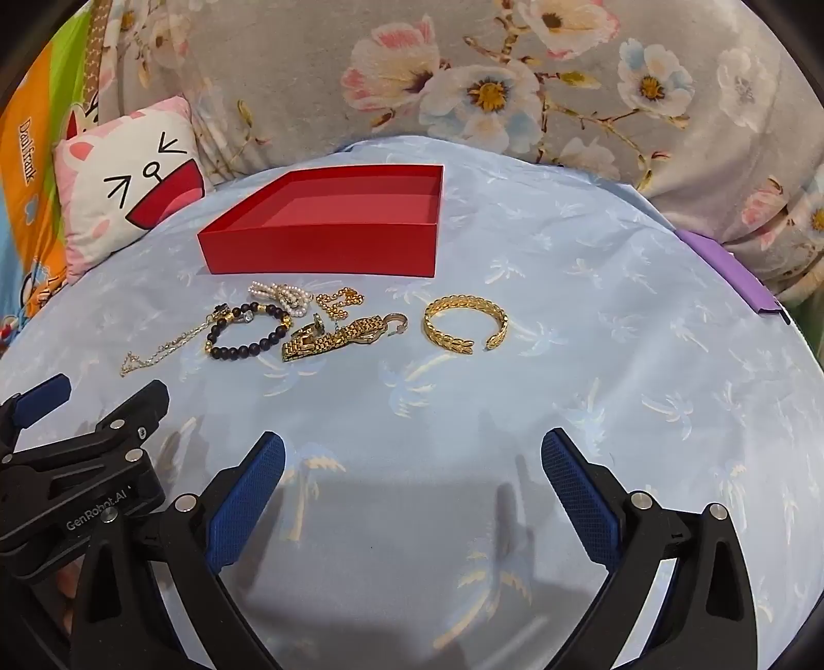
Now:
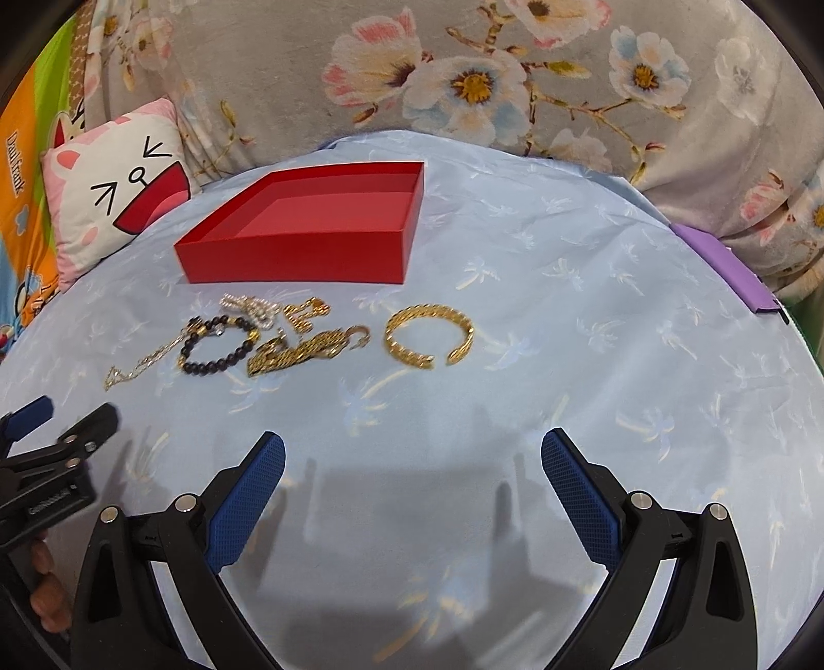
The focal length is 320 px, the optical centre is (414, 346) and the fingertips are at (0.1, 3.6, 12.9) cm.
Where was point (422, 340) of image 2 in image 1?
[461, 327]
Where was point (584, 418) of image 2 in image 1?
[615, 400]
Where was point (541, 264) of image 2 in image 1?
[560, 263]
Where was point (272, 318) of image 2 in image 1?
[305, 305]
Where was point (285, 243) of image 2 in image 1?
[318, 233]
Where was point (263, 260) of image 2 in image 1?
[293, 250]
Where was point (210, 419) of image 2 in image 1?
[244, 403]
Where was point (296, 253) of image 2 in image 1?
[328, 243]
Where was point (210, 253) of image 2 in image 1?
[235, 243]
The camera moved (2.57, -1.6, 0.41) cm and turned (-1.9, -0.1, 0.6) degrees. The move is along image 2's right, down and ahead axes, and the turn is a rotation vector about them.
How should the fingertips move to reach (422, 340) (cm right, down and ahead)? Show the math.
Same point in image 1: (461, 327)
Lens distortion: small
Without the rotation = (461, 327) rotated by (1.9, 0.1, -0.6) degrees = (461, 316)
Disparity in x = 461 − 422 = 39 px
Pixels from centre = 461 − 414 = 47 px
Depth = (focal length × move right − pixels from centre × move ahead) ÷ disparity = (320 × 2.57 − 47 × 0.41) ÷ 39 = (822.4 − 19.27) ÷ 39 = 803.13 ÷ 39 = 20.6 cm
Right of the camera = (x − centre x) × depth ÷ focal length = (422 − 414) × 20.6 ÷ 320 = 0.5 cm
Down from the camera = (y − centre y) × depth ÷ focal length = (340 − 346) × 20.6 ÷ 320 = -0.4 cm
Offset = (right, down, depth) − fingertips = (0.5, -0.4, 20.6) − (0.1, 3.6, 12.9) = (0.4, -4.0, 7.7) cm
Between the fingers? no
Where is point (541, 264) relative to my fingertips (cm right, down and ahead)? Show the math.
Same point in image 1: (560, 263)
Lens distortion: too large to triangulate
Depth by eye ≈ 29.1 cm
Right of the camera ≈ 12.6 cm
Down from the camera ≈ -8.1 cm
Offset = (right, down, depth) − fingertips = (12.6, -8.1, 29.1) − (0.1, 3.6, 12.9) = (12.5, -11.7, 16.2) cm
Between the fingers? no
